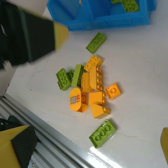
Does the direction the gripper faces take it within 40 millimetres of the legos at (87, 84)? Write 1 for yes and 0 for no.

0

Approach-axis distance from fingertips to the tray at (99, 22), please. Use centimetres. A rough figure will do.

34 centimetres.

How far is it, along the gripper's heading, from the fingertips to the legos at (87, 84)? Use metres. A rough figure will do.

0.25 metres.

